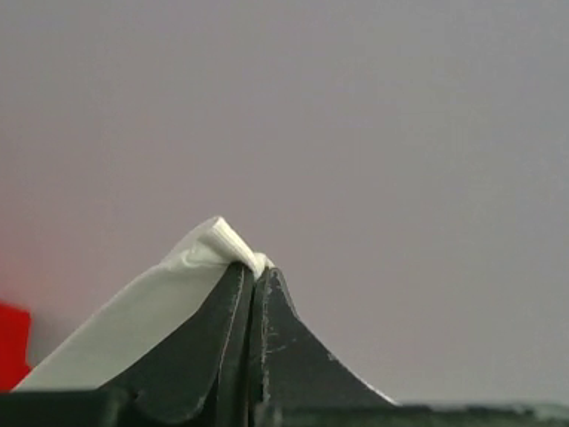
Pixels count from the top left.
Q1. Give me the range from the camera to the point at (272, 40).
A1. 33.6 cm.

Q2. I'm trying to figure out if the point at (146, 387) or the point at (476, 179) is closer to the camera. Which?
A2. The point at (146, 387).

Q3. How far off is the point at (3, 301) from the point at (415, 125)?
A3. 39.1 cm.

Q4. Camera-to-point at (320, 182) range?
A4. 40.3 cm.

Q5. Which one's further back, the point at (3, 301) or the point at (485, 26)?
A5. The point at (3, 301).

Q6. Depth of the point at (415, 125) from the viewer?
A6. 36.7 cm.

